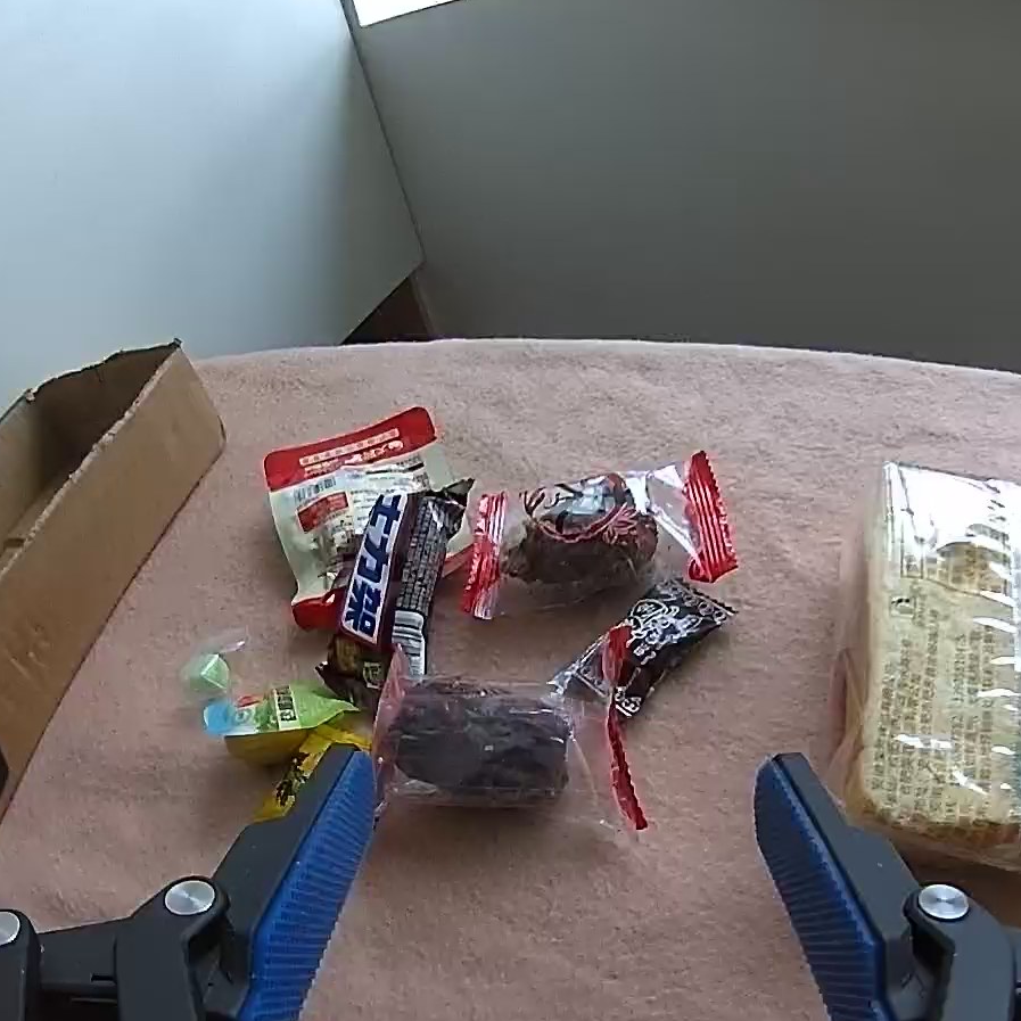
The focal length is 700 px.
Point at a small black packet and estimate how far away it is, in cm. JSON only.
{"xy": [669, 635], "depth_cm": 19.9}
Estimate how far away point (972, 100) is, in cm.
43.9
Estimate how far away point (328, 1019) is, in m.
0.147
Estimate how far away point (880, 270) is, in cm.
60.9
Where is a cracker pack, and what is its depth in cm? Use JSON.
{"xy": [988, 658], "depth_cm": 14.1}
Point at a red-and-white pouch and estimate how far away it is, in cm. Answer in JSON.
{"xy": [351, 510], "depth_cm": 25.5}
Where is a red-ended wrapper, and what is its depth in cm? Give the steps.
Position in the image: (487, 749)
Edge pixels: (507, 808), (519, 681)
Size in pixels = √((519 - 507)² + (808 - 681)²) = 128 px
True size ≈ 3.3 cm
Distance = focal length × true size / size in pixels = 700 × 3.3 / 128 = 18.0 cm
